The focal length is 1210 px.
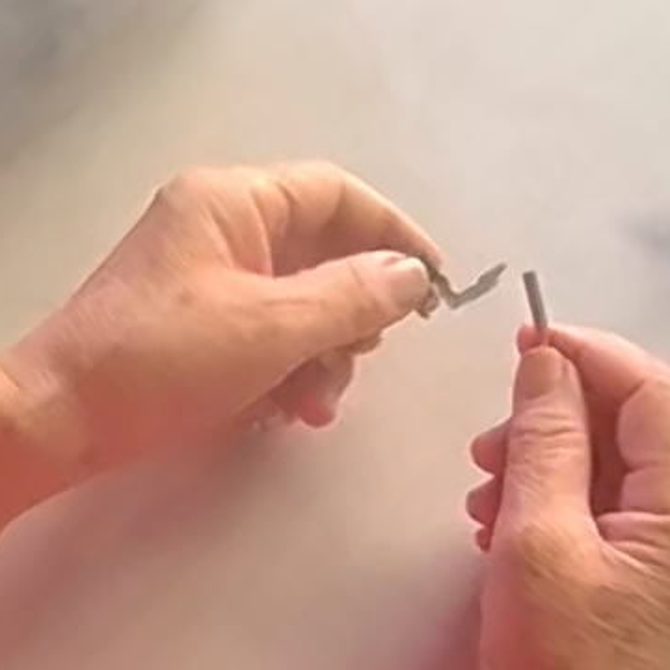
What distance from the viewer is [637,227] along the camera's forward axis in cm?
48.0

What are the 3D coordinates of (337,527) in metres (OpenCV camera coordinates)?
(0.001, 0.066, 0.412)

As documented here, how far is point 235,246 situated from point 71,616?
14.1 centimetres

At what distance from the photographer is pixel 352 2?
1.720 feet

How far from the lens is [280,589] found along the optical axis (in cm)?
40.6

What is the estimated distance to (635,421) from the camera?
1.160 ft

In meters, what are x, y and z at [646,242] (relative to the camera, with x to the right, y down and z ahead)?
(0.121, -0.035, 0.477)

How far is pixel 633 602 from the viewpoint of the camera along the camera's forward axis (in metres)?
0.329

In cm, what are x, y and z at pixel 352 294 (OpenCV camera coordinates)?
(0.5, -1.2, 37.3)

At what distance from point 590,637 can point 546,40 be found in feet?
0.943

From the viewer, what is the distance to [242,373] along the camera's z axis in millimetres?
360

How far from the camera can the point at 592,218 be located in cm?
48.1

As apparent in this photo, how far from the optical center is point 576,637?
325mm

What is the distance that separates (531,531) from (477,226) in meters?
0.172

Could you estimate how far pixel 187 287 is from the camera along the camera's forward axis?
356mm
